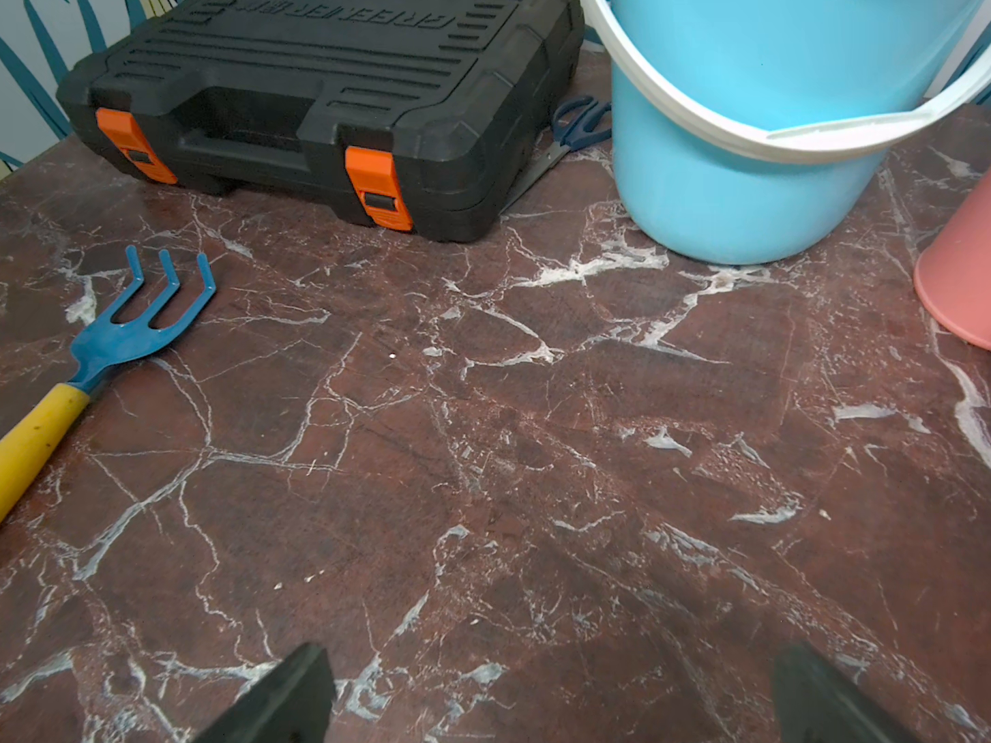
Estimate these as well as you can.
- How far should the fingers shift up or down, in the wrist frame, to be in line with the black case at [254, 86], in cm? Round it. Count up as positive.
= +13
- From the camera, how far is the black case, in cm? Round it.
= 35
- Please report the left/right offset of the black case from the gripper. Measure in cm. Round it. Use signs: + is right.
= -23
